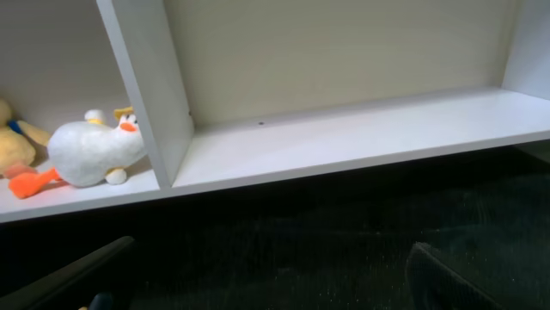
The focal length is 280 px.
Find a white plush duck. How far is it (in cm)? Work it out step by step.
Position in the image: (90, 155)
Edges: (70, 122), (80, 186)
Apparent size = sqrt((80 - 70)^2 + (186 - 122)^2) = 65 px
True size: about 7.1 cm
Distance = focal length * true size / apparent size = 280 * 7.1 / 65 = 30.6 cm
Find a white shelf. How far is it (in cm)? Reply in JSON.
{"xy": [344, 139], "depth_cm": 36.2}
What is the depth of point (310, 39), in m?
0.405
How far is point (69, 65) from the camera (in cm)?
37.2
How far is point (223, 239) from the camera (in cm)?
35.8
